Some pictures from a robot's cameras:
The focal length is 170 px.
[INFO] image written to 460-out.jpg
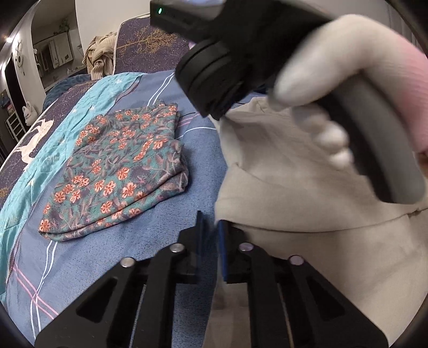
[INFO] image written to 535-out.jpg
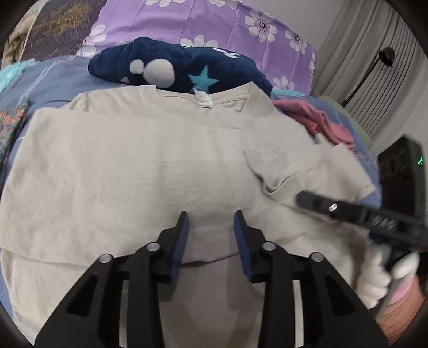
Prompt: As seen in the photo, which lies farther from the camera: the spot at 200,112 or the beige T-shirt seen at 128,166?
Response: My answer is the spot at 200,112.

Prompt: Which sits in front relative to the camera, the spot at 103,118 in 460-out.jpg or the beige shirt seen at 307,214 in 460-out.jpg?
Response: That would be the beige shirt seen at 307,214 in 460-out.jpg.

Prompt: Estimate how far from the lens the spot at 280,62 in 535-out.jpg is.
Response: It's about 810 millimeters away.

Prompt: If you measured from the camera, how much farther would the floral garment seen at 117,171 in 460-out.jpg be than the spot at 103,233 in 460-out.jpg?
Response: The floral garment seen at 117,171 in 460-out.jpg is farther by 40 millimeters.

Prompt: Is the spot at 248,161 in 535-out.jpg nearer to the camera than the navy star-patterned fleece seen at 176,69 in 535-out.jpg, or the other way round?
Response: The spot at 248,161 in 535-out.jpg.

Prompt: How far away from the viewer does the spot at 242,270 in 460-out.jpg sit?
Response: 63 millimeters.

